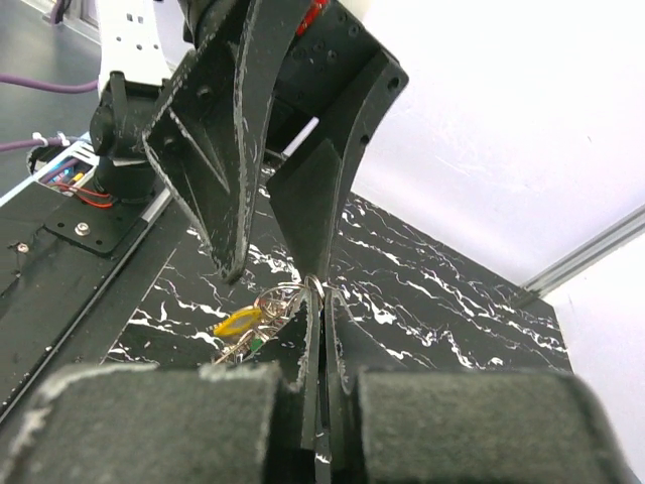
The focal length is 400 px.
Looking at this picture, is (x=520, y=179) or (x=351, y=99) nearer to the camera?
(x=351, y=99)

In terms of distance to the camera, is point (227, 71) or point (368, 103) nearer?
point (227, 71)

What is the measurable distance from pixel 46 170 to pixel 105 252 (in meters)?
0.131

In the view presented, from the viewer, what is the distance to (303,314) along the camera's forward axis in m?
0.116

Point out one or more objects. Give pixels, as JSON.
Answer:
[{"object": "yellow key", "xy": [239, 321]}, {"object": "ring", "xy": [315, 285]}]

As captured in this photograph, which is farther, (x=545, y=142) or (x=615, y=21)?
(x=545, y=142)

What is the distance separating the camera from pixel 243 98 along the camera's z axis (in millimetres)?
149

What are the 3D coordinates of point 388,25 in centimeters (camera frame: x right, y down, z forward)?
(9.2, -32.7, 58.0)

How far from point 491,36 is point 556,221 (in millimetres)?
371

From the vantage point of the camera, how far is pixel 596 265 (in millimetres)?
765

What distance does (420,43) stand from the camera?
589 mm

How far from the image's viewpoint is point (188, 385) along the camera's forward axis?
33 mm

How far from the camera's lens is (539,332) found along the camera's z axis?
737 mm

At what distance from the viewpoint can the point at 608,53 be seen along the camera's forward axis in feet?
1.812

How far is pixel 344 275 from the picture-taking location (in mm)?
575

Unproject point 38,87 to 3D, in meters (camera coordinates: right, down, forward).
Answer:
(-0.374, -0.207, 0.507)

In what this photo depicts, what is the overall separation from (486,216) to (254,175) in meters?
0.700

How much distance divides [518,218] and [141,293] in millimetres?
670
